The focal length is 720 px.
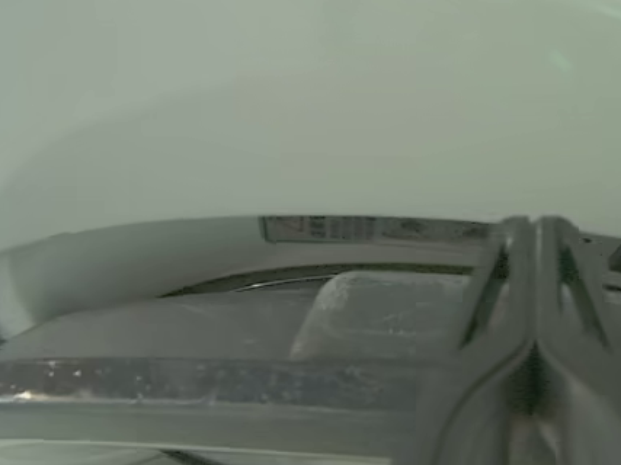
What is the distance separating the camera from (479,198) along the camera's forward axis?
154 millimetres

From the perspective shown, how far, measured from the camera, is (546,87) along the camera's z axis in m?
0.128

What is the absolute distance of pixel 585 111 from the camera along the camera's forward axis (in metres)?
0.129

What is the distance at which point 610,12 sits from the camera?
111 millimetres

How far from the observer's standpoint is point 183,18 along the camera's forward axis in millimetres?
139

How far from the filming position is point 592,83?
0.123 meters

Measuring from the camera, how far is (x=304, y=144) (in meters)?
0.156
